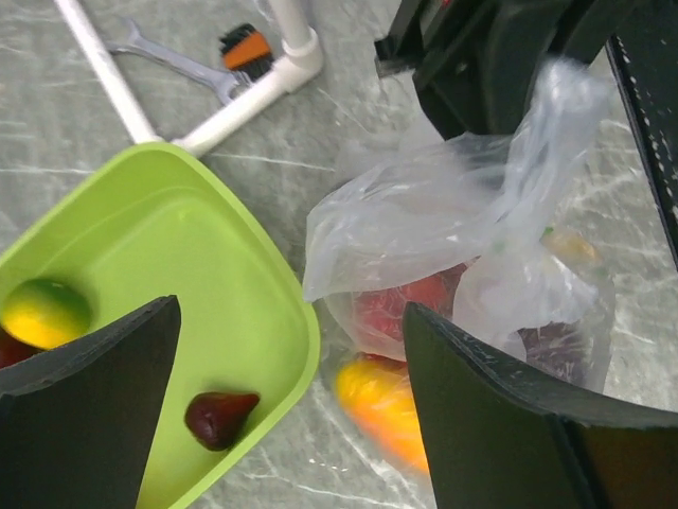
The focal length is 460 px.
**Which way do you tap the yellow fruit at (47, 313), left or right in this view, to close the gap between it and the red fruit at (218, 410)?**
right

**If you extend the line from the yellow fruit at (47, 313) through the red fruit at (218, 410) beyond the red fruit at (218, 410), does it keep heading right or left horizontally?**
right

